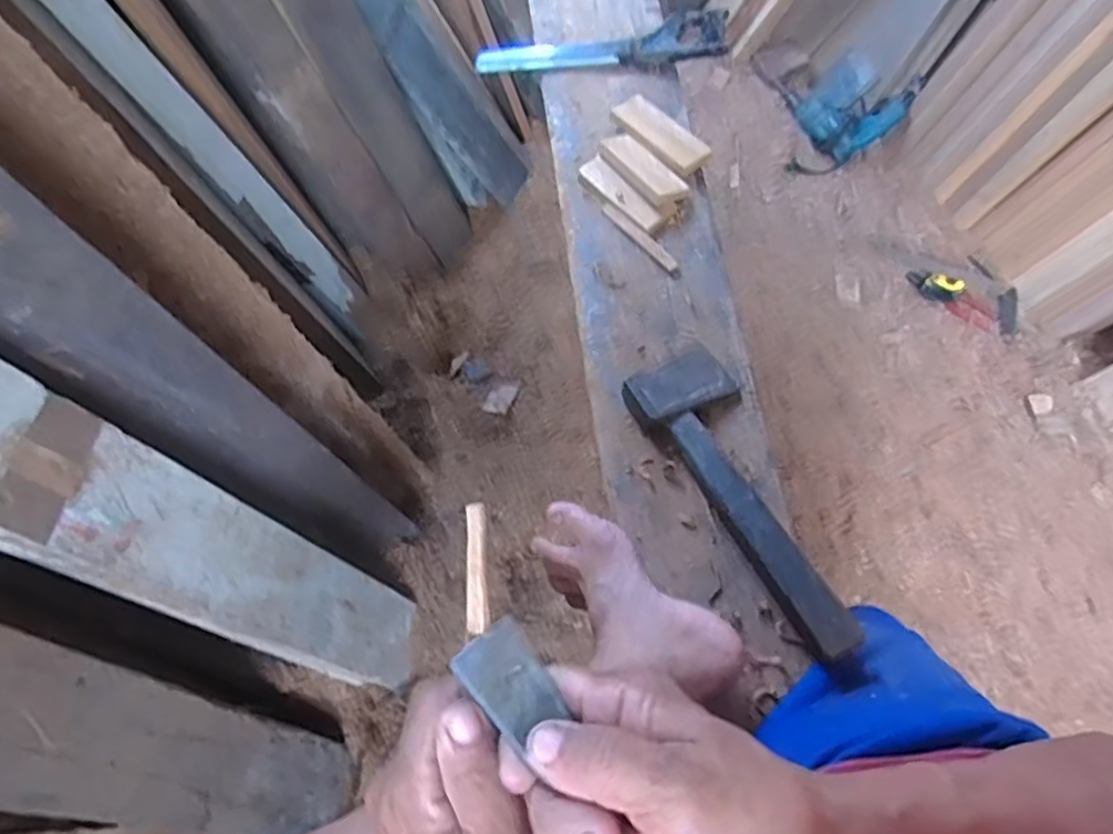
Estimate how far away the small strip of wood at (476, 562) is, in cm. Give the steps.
Endpoints: (477, 502), (478, 635)
True span ≈ 5.6 cm
Span in the image = √((478 - 477)² + (635 - 502)²) = 133 px
Focal length ≈ 700 px
Depth = focal length · true span / span in the image = 700 · 5.6 / 133 = 29.5 cm
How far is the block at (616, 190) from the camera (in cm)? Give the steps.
Endpoints: (584, 163), (656, 232)
True span ≈ 12.3 cm
Span in the image = √((656 - 584)² + (232 - 163)²) = 100 px
Depth = focal length · true span / span in the image = 700 · 12.3 / 100 = 86.1 cm
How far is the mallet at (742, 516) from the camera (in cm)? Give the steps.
Endpoints: (646, 370), (858, 652)
True span ≈ 34.8 cm
Span in the image = √((858 - 646)² + (652 - 370)²) = 353 px
Depth = focal length · true span / span in the image = 700 · 34.8 / 353 = 69.0 cm
